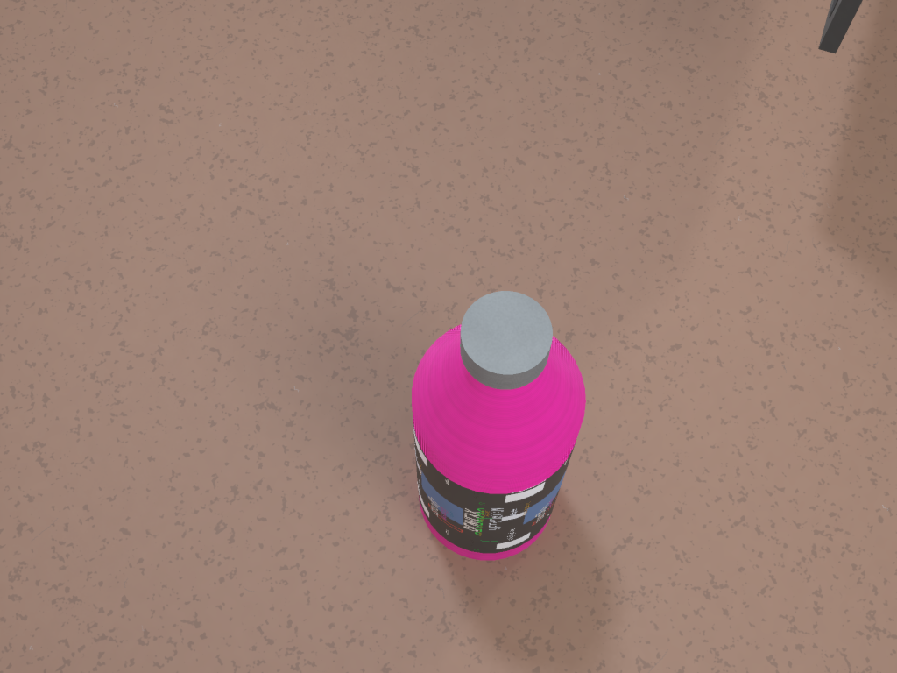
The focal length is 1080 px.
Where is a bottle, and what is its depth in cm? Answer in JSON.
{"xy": [495, 427], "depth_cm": 37.3}
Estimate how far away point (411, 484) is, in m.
0.521
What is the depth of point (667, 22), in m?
0.639
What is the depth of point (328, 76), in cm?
62.2
